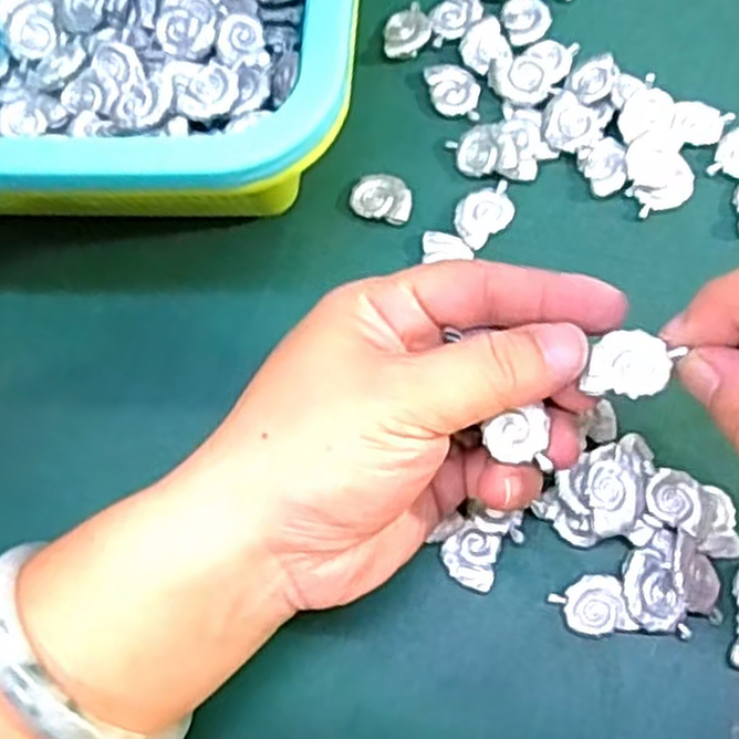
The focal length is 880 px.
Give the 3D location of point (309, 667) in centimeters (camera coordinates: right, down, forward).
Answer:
(-1.9, 9.3, 27.7)

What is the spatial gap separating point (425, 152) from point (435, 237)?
0.039 metres

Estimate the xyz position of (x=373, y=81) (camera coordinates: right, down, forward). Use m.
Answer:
(0.002, -0.113, 0.348)

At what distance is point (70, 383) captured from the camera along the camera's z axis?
318 millimetres

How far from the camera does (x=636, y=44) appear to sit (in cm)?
34.0

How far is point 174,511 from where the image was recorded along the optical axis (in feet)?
0.729

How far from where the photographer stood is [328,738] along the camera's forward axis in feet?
0.883

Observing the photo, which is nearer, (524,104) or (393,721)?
(393,721)

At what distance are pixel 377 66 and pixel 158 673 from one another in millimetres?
239

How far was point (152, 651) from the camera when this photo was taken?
221 millimetres

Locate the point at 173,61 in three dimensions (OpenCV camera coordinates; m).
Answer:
(-0.071, -0.112, 0.328)

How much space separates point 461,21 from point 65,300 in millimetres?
186

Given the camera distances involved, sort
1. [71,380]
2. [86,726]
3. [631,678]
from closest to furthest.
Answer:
[86,726]
[631,678]
[71,380]

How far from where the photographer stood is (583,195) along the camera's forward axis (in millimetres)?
321

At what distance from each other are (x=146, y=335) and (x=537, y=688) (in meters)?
0.179

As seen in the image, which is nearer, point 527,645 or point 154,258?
point 527,645

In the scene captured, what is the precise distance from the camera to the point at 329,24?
0.258 metres

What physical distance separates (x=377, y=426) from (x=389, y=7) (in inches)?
8.53

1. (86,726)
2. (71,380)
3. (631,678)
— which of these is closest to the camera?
(86,726)

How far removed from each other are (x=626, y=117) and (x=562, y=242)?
0.053 meters

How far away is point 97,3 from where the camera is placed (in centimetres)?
33.9

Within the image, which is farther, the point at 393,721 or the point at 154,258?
the point at 154,258

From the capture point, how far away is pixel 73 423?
1.028 ft
